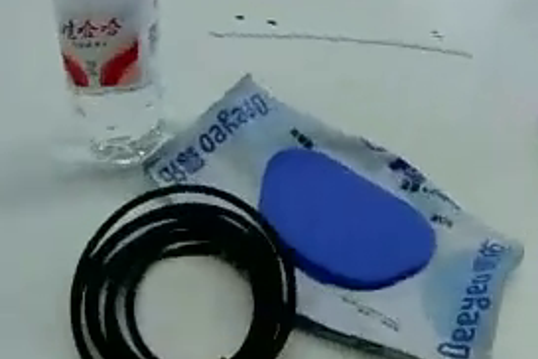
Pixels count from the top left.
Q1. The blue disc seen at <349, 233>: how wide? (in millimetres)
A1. 100 millimetres

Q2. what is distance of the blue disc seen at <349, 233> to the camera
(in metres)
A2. 0.227 metres

